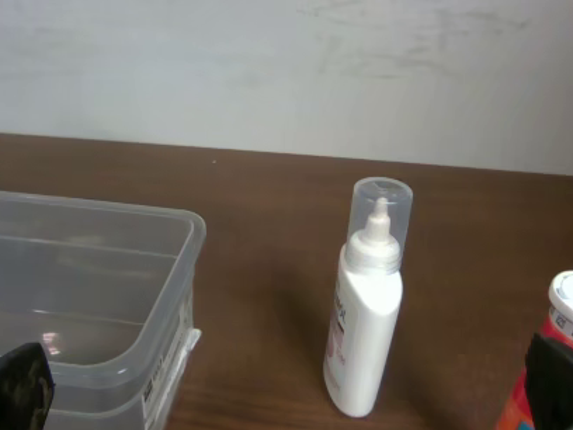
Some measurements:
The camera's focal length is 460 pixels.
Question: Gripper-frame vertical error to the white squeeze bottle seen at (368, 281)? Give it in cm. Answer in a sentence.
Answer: In gripper coordinates, the vertical correction needed to align with the white squeeze bottle seen at (368, 281) is 7 cm down.

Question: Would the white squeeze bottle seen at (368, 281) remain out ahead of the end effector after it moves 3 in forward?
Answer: yes

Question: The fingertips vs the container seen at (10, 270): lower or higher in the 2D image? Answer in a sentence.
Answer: The fingertips are lower in the 2D image.

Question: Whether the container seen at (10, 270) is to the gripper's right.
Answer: no

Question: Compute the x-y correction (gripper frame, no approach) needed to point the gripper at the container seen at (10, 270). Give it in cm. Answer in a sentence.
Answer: The sideways and vertical offset from the gripper's axis to the container seen at (10, 270) is 19 cm left and 11 cm down.

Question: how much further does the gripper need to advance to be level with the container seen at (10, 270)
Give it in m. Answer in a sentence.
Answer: Counting only the direction the gripper points, the container seen at (10, 270) is ahead of the jaw tips by 0.20 m.

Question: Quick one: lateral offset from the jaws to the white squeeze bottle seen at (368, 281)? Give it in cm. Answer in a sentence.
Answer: Measured sideways from the fingers, the position of the white squeeze bottle seen at (368, 281) is 5 cm right.

